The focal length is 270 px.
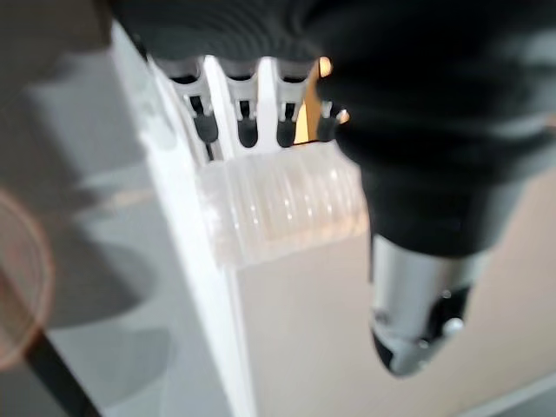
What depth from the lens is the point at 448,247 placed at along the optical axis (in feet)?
0.205

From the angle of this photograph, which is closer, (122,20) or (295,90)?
(122,20)

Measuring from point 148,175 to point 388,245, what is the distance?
0.330ft

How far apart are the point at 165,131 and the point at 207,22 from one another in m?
0.090

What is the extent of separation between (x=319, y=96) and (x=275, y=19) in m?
0.018

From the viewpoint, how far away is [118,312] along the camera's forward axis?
14.8 centimetres

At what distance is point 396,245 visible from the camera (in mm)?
68

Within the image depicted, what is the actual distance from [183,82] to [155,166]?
38 mm

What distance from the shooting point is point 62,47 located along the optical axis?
0.297 ft

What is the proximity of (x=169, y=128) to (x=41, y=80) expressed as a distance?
62 mm

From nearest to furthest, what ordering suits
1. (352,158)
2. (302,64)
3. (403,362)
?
(352,158), (403,362), (302,64)

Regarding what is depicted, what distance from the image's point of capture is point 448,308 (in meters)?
0.073

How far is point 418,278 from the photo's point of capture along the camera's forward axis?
0.069m

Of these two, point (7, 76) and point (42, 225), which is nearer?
point (7, 76)

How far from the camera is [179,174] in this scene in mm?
157

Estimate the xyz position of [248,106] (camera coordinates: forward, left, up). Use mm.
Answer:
(153, 20, 66)

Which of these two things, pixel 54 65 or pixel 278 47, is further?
pixel 54 65

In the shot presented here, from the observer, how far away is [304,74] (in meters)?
0.122

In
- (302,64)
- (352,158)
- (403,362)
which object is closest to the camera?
(352,158)

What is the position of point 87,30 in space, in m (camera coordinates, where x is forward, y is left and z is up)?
(0.090, 0.066, 0.065)

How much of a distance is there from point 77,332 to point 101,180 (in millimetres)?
92

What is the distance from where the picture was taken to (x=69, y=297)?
137 mm

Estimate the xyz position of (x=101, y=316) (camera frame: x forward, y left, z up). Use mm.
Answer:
(147, 98, -50)
